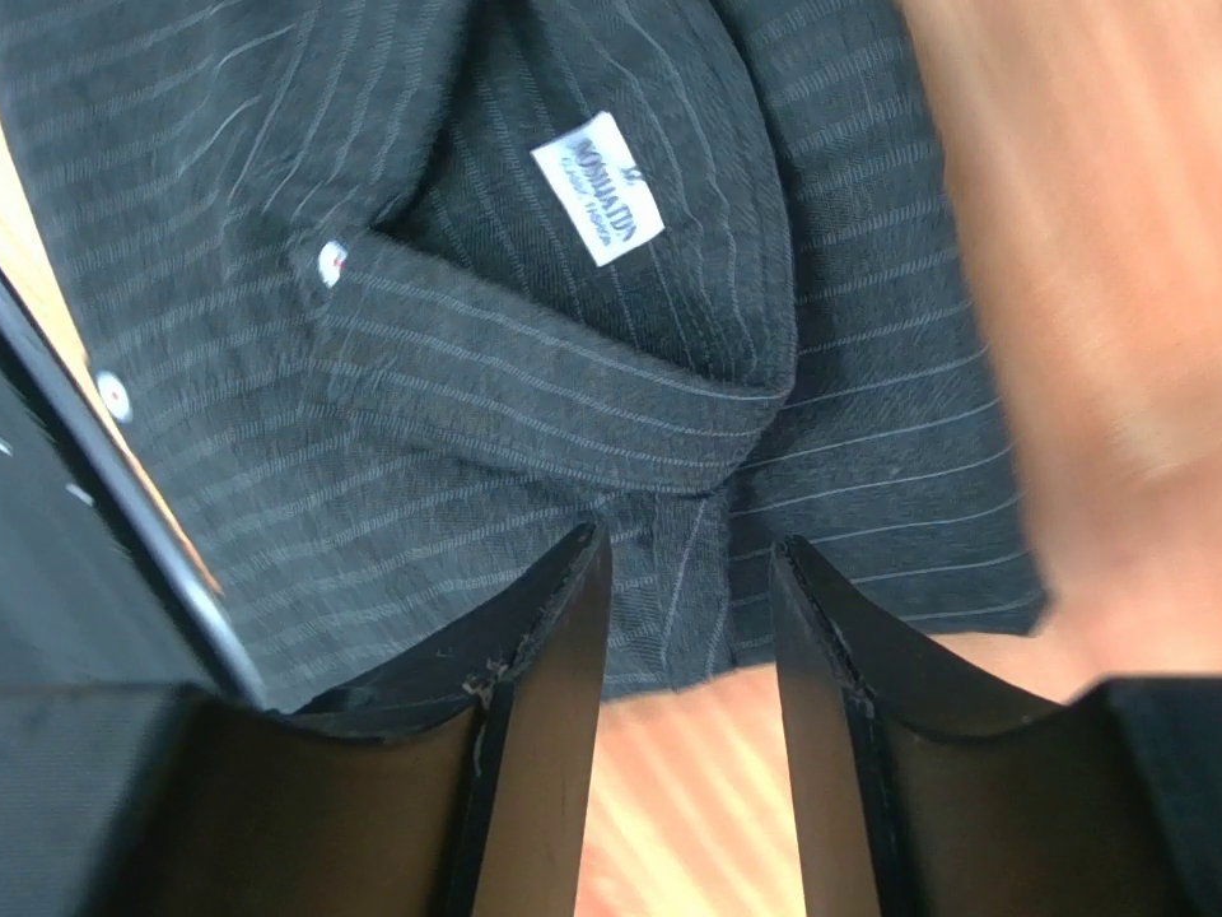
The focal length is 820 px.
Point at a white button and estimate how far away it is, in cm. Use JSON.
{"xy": [111, 390], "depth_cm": 22.4}
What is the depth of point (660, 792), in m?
0.27
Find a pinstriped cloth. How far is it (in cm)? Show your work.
Location: (423, 396)
Opposite edges: (91, 354), (974, 329)
Apparent size = √((974 - 91)² + (354 - 329)²) = 883 px
Physical size ≈ 23.3 cm
Depth = focal length · physical size / apparent size = 820 · 23.3 / 883 = 21.6 cm
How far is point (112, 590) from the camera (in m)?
0.30
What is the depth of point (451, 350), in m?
0.20
